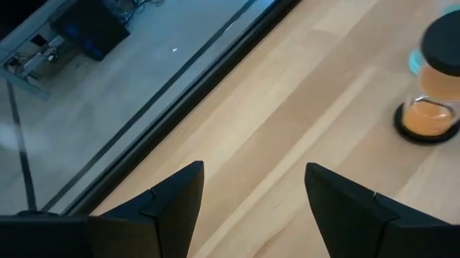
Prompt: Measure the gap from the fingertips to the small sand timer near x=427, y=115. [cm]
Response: about 16.6 cm

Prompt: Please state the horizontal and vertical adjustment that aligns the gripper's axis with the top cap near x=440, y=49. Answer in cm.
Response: right 10.9 cm, up 5.5 cm

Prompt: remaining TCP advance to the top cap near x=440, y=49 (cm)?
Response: about 4.4 cm

